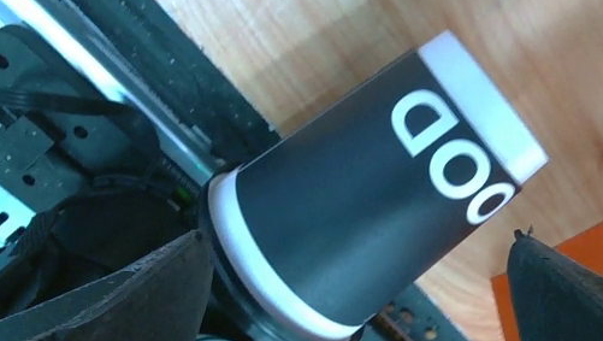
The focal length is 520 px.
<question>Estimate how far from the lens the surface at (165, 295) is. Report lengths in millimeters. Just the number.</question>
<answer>118</answer>
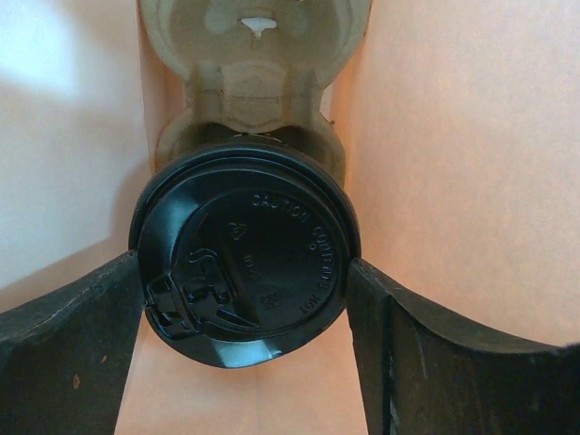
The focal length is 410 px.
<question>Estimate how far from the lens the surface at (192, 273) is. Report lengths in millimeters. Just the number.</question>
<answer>139</answer>
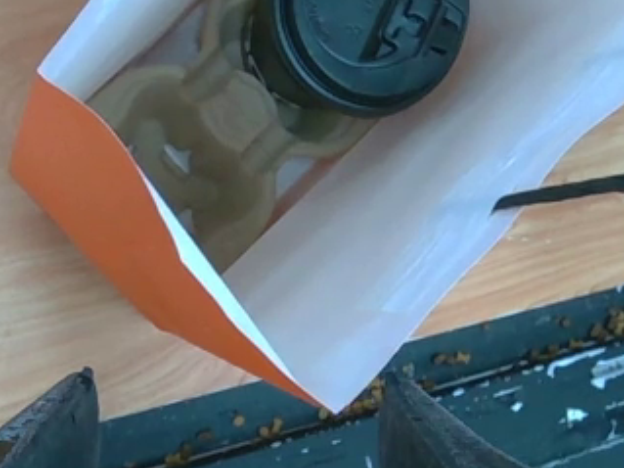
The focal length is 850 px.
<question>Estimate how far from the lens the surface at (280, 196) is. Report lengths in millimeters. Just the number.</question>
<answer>441</answer>
